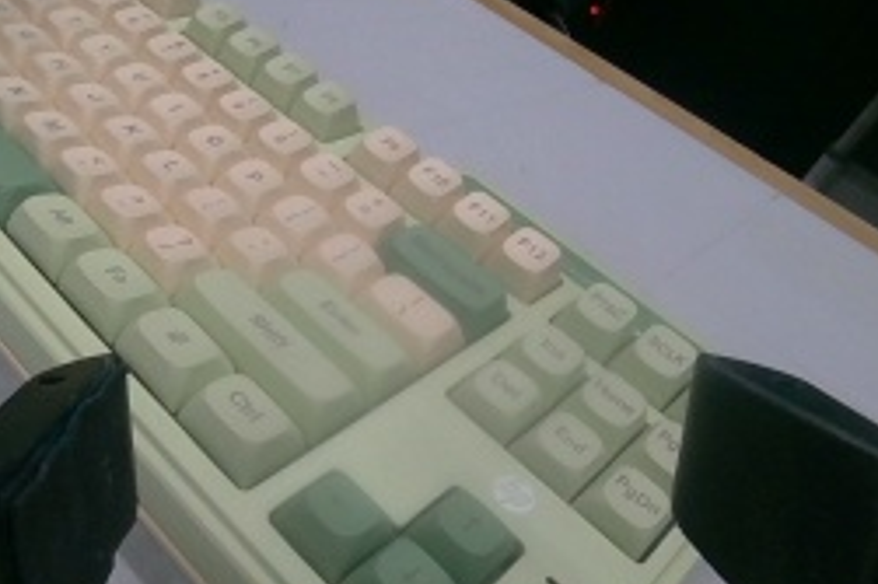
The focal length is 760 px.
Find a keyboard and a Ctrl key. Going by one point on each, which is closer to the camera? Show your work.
Keyboard: pixel (411, 382), depth ≈ 18.4 cm
Ctrl key: pixel (236, 421), depth ≈ 15.6 cm
Depths: 15.6 < 18.4
Answer: Ctrl key
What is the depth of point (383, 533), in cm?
14.9
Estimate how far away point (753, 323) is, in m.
0.303
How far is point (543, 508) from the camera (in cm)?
16.7
